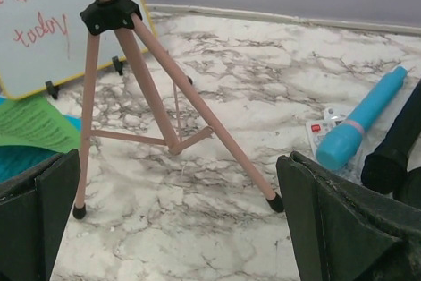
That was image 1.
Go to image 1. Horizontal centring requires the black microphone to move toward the left.
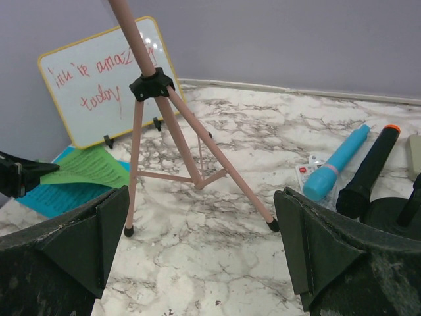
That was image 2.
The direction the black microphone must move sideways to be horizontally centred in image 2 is left.
